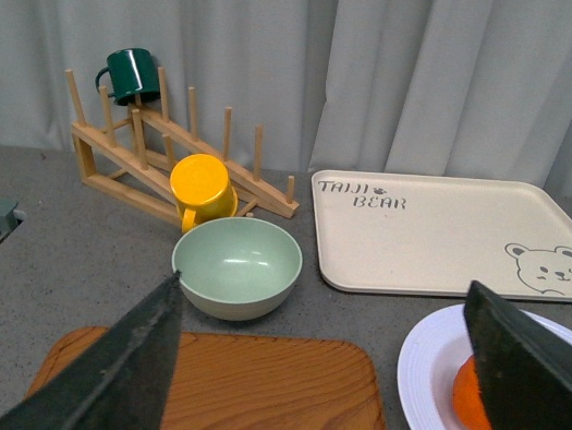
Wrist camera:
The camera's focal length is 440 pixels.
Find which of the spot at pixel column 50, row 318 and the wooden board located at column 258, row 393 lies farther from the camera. spot at pixel column 50, row 318
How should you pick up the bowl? Grip it gently by the rim and keep it level as you lift.
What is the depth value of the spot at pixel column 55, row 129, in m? 0.760
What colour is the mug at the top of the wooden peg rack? Dark green.
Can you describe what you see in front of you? A grey tabletop holds a wooden peg rack with mugs, a bowl, a wooden board, a tray with a bear drawing, and a plate with a round orange item on it, with a pale curtain behind.
